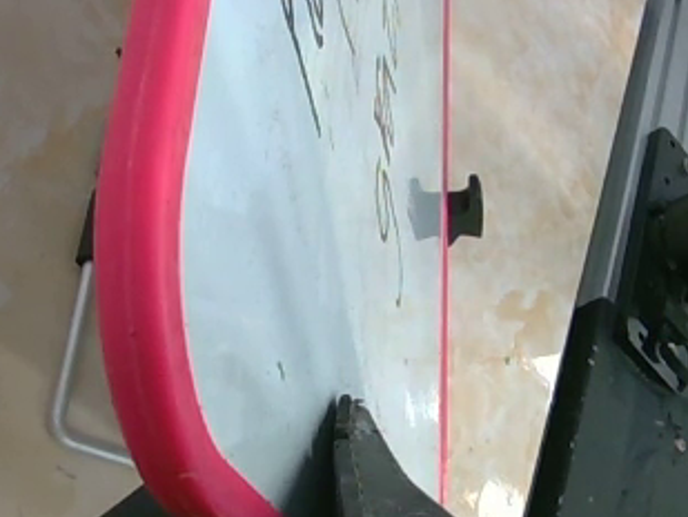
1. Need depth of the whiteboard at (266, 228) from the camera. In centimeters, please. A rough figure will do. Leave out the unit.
10
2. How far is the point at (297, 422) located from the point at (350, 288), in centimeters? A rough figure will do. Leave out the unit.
5
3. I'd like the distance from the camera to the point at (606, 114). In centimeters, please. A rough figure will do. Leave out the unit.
59
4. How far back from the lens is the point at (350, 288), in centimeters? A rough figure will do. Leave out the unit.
16
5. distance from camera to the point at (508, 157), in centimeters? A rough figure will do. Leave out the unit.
49
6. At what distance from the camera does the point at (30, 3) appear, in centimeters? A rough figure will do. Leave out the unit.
29
